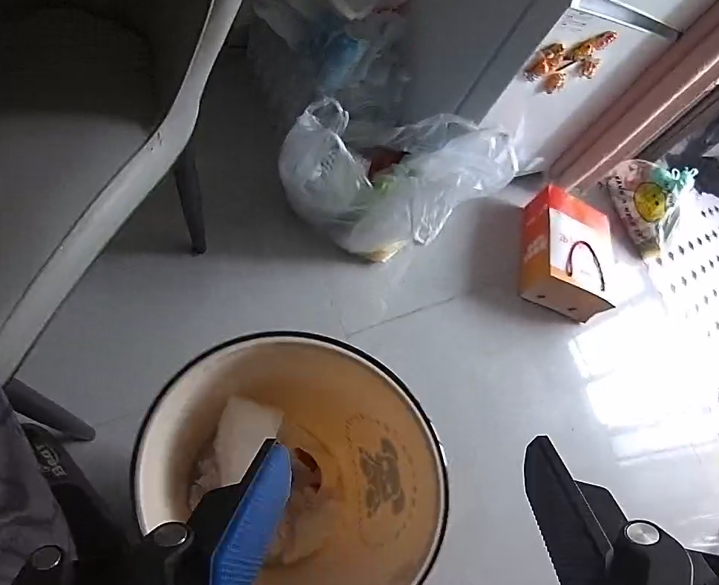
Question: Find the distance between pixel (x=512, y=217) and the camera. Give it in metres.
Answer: 1.070 m

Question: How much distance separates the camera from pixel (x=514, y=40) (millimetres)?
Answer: 632 mm

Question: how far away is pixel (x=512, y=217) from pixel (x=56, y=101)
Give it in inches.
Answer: 38.9 in

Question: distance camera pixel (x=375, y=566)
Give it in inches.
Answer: 14.2 in

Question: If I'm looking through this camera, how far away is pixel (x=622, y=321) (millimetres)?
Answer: 1065 mm

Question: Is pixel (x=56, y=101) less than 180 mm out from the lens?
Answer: no

